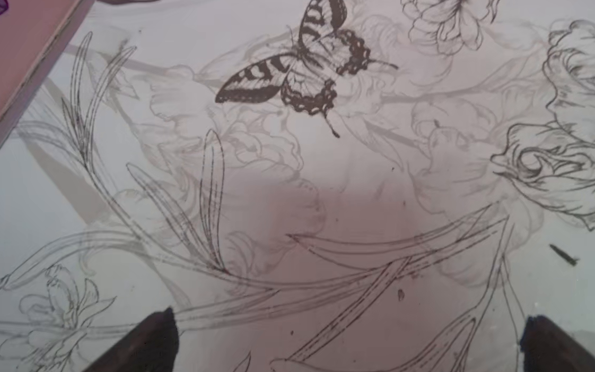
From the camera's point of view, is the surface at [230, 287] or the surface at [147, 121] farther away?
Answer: The surface at [147, 121].
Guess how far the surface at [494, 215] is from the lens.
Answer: 5.7 inches.
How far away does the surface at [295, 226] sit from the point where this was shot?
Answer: 6.3 inches.
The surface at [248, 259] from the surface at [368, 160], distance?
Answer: 2.6 inches.
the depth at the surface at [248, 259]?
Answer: 6.3 inches.
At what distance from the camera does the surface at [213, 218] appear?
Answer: 6.6 inches.
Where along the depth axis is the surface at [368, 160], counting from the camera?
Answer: 6.3 inches.
